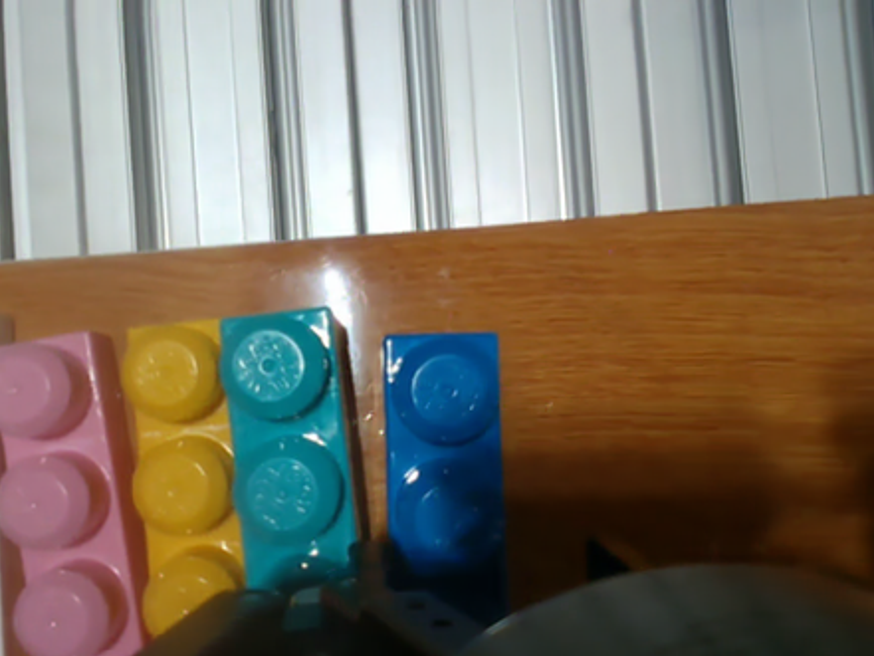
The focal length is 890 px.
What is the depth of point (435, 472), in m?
0.231
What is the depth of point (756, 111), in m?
0.278
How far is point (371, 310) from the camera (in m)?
0.280
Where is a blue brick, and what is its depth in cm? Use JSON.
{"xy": [444, 444], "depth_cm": 23.4}
